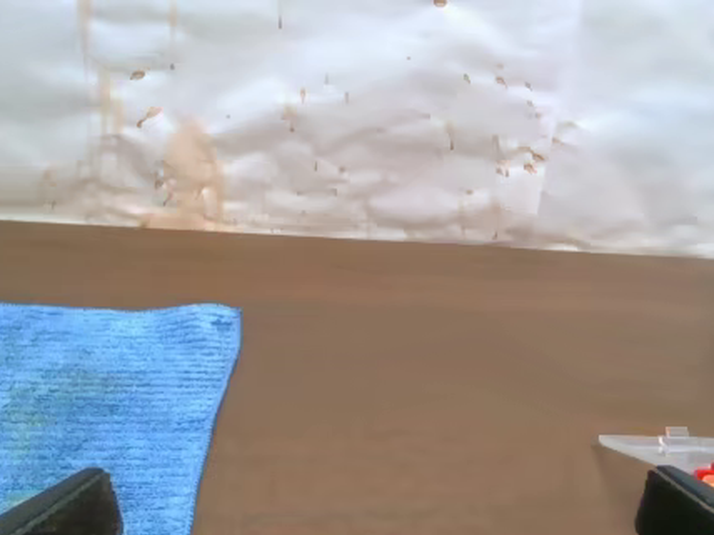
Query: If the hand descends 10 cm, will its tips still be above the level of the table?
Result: yes
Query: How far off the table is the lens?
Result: It's 25.4 cm up.
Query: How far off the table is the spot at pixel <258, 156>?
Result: Its height is 8.4 cm.
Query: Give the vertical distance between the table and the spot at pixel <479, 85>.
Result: Its height is 17.2 cm.
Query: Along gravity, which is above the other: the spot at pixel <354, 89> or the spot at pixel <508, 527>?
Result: The spot at pixel <354, 89> is higher.
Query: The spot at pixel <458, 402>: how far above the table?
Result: It's 0.0 cm up.
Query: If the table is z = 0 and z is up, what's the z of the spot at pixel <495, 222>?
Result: It's 2.5 cm up.
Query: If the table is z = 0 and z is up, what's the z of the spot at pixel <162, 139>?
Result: It's 9.5 cm up.
